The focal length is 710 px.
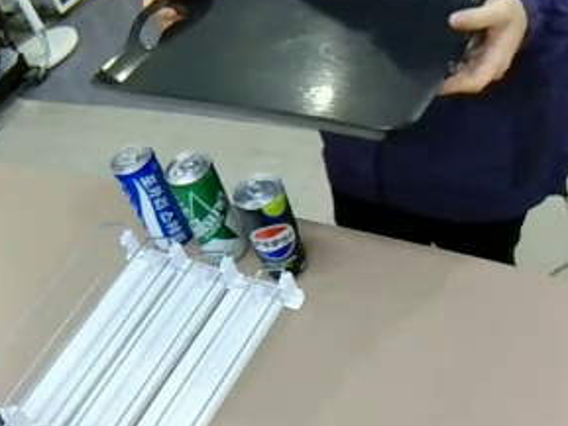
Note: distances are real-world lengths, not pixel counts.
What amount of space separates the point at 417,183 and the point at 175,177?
0.982ft

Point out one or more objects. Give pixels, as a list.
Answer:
- black tray (303,30)

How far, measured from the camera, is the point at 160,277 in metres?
0.809

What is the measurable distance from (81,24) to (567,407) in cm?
326.4

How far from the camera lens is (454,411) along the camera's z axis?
606 millimetres

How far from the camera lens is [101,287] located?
2.739 feet

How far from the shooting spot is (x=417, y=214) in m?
0.930

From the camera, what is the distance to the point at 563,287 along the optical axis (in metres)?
0.666

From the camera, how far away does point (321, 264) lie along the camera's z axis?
2.510 feet

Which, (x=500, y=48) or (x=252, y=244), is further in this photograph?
(x=252, y=244)

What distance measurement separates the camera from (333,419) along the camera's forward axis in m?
0.631

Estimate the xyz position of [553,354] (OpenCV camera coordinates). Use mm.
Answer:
(249, 123, 618)

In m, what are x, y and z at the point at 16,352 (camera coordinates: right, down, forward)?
(-0.317, 0.161, 0.798)

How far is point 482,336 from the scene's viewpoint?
0.653 m

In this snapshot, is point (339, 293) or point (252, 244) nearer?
point (339, 293)

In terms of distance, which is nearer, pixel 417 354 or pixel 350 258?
pixel 417 354

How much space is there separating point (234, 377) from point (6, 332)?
326 millimetres

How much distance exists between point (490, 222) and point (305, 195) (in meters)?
1.211
